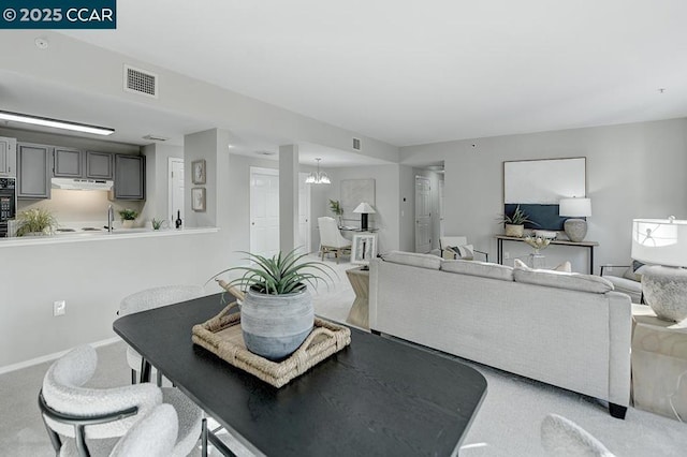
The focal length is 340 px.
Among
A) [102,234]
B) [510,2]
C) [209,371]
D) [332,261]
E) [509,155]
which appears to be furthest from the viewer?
[332,261]

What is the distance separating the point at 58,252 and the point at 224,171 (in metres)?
1.74

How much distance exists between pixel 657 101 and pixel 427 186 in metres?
4.81

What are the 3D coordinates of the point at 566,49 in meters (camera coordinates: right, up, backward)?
(1.83, 1.47, -2.77)

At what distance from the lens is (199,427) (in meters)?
1.30

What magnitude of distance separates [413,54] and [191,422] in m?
2.95

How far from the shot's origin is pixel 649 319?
216 centimetres

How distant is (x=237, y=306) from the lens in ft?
5.93

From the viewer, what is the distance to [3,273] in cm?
254

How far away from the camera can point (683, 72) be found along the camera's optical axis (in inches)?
127

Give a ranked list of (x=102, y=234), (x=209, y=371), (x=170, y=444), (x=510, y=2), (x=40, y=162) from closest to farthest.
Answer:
1. (x=170, y=444)
2. (x=209, y=371)
3. (x=510, y=2)
4. (x=102, y=234)
5. (x=40, y=162)

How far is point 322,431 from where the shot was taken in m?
0.85

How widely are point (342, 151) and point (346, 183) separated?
8.63 feet

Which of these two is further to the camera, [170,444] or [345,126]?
[345,126]

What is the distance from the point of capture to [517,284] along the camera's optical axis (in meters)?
2.33

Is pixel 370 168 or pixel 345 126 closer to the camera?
pixel 345 126

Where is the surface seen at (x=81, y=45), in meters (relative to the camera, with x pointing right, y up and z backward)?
(-2.01, 1.40, -2.58)

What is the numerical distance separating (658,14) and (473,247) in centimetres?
451

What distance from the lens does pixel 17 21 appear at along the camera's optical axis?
7.36ft

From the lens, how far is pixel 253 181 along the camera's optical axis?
21.8 feet

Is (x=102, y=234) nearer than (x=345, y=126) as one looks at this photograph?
Yes

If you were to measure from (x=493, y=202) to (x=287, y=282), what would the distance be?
5.83 m

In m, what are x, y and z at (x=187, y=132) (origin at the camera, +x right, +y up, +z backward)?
(-1.91, 1.17, -4.13)
